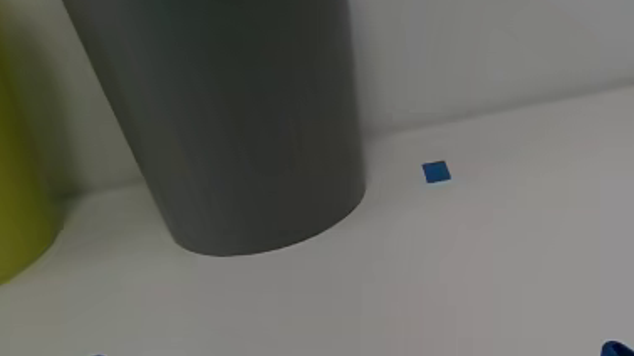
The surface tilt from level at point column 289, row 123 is 85°.
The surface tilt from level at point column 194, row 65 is 83°.
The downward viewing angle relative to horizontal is 23°.
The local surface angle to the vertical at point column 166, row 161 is 7°.
